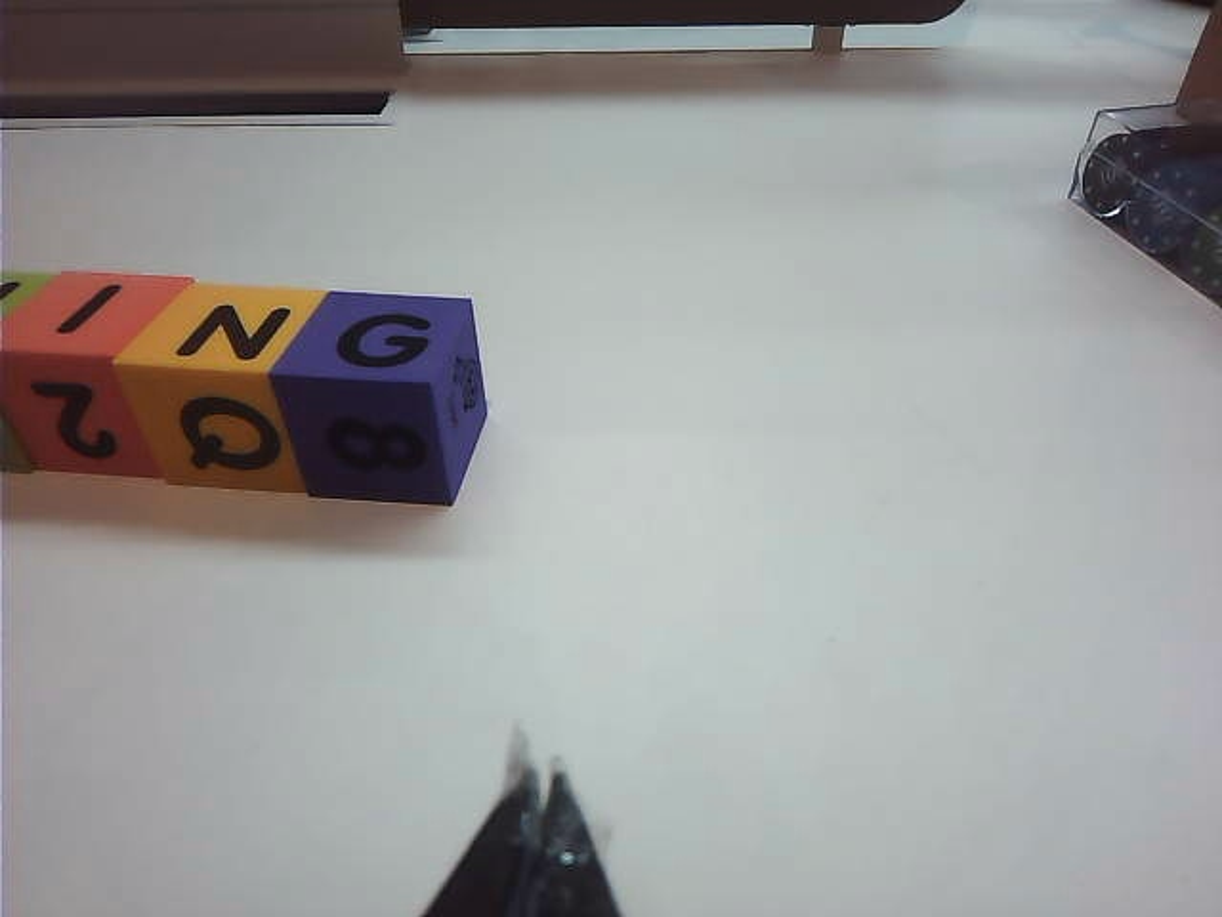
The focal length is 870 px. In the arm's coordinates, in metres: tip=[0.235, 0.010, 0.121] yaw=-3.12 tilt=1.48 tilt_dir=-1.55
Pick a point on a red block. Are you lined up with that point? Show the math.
Red block: at (62, 396)
Going straight down, the gripper lands: below the image
Gap right in the image ≈ -0.180 m
Gap up in the image ≈ 0.184 m
Image right, in the arm's axes = (cos(yaw), sin(yaw)) = (cos(-3.12), sin(-3.12)) = (-1.000, -0.022)
Image up, in the arm's axes = (-sin(yaw), cos(yaw)) = (0.022, -1.000)
Move = gap right × image right + gap up × image up = -0.180 × (-1.000, -0.022) + 0.184 × (0.022, -1.000) = (0.184, -0.180) m
Target = tip + move = (0.235, 0.010) + (0.184, -0.180) = (0.419, -0.170) m
Distance to move = √(0.184² + (-0.180)²) = 0.257 m
Lined up (within 0.02 m)? 0.257 ≥ 0.02, so no
